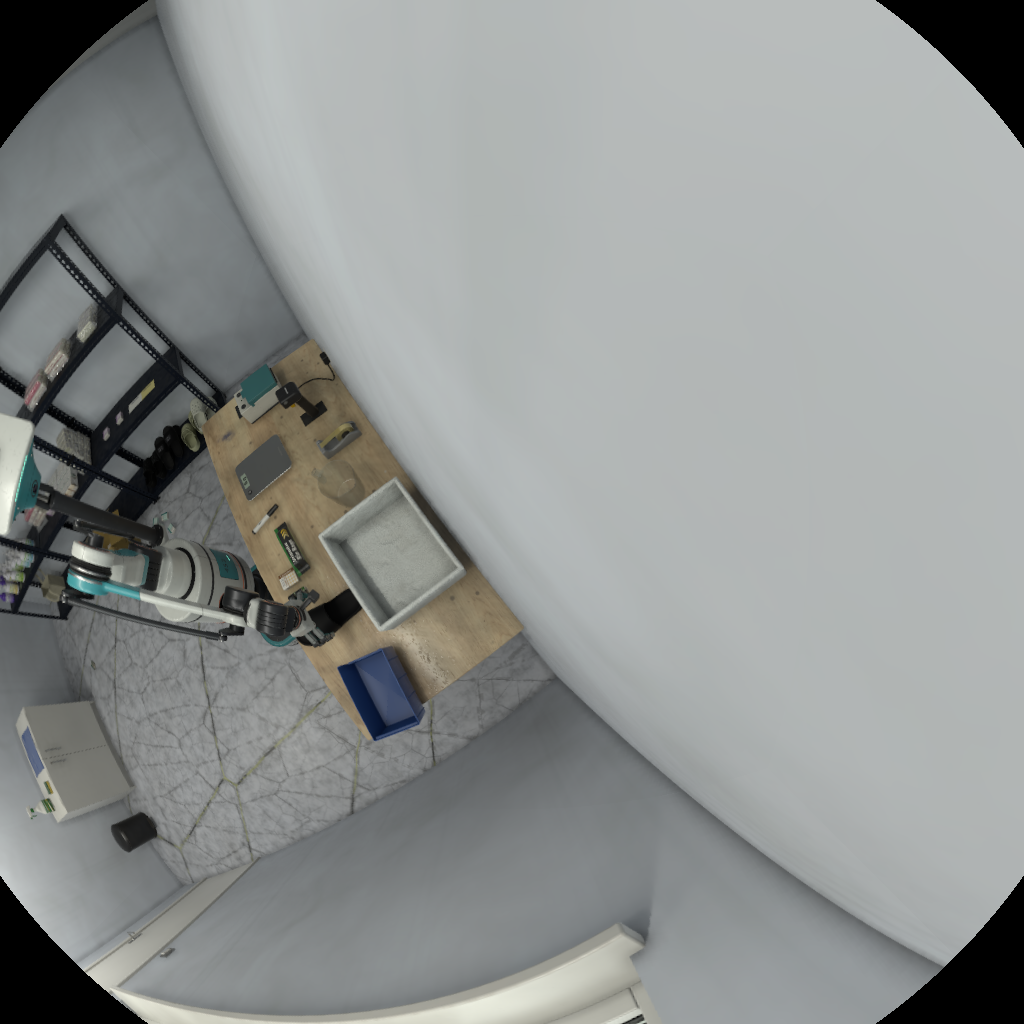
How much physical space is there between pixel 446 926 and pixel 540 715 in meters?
1.063

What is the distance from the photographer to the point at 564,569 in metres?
0.216

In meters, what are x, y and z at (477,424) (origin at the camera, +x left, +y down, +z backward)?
(0.016, -0.042, -0.177)

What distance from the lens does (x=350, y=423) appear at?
118.7cm

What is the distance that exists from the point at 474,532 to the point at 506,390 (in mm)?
409

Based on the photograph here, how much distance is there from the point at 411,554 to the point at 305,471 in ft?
1.621

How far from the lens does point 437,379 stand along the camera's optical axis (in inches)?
7.25

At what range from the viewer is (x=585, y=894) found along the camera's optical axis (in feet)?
1.311

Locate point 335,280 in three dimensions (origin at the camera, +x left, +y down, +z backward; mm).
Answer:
(141, -185, -240)

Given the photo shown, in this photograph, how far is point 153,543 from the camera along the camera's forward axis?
920mm

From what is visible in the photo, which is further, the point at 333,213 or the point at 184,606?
the point at 184,606

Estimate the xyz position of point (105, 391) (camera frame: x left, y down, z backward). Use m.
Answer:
(2.542, -0.754, -1.285)

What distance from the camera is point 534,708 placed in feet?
5.294

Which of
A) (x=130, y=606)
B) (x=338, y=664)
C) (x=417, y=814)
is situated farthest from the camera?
(x=130, y=606)

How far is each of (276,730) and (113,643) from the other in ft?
5.638

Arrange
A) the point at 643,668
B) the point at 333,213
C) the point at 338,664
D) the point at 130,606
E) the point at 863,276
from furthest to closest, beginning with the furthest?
1. the point at 130,606
2. the point at 338,664
3. the point at 643,668
4. the point at 333,213
5. the point at 863,276

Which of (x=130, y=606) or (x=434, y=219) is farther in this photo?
(x=130, y=606)

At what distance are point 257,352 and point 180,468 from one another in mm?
1000

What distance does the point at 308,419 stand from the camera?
1217mm

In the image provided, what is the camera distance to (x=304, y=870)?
3.235 feet

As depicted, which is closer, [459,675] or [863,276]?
[863,276]

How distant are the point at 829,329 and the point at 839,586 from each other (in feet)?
0.147

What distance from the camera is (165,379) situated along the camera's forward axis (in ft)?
4.735
